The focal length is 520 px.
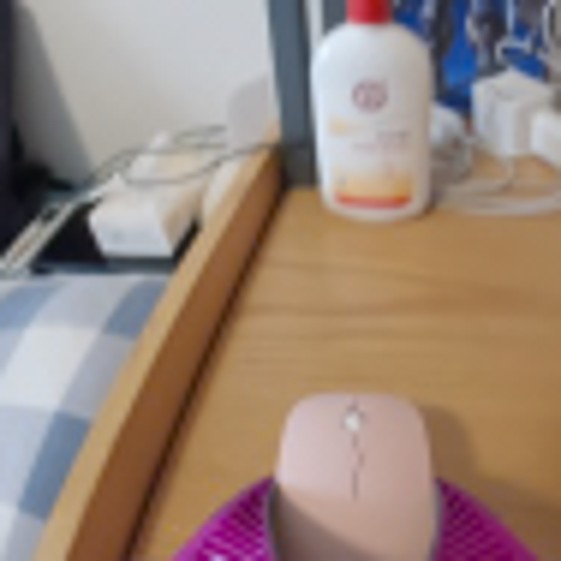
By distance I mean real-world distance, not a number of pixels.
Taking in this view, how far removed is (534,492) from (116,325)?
316mm

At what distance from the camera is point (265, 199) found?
1.393ft

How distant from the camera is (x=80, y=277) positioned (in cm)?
49.5

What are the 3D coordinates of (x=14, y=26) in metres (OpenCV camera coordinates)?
(-0.424, -0.386, 0.657)

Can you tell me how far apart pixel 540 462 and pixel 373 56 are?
265 millimetres

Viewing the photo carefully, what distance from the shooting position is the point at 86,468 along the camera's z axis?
8.95 inches

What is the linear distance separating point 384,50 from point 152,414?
262 millimetres

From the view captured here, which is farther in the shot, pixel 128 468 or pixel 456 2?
pixel 456 2

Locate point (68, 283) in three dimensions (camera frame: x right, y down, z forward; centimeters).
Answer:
(-20.7, 0.2, 47.8)

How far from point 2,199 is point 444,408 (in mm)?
688

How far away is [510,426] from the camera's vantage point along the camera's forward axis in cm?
25.6

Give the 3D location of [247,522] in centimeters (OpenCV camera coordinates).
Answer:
(-1.0, 6.0, 12.1)

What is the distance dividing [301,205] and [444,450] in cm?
24.9

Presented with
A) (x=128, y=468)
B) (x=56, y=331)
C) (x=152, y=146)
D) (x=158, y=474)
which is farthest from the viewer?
(x=152, y=146)

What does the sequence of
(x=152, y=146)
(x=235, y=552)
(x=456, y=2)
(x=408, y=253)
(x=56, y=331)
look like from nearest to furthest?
(x=235, y=552), (x=408, y=253), (x=56, y=331), (x=456, y=2), (x=152, y=146)

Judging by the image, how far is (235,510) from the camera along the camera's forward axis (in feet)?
0.416

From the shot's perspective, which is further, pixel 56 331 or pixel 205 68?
pixel 205 68

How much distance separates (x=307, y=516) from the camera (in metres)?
0.131

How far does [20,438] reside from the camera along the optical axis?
32.3cm

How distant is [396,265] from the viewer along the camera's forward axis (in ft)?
1.200

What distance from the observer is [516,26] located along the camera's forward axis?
432 millimetres

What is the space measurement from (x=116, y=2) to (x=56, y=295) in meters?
0.413
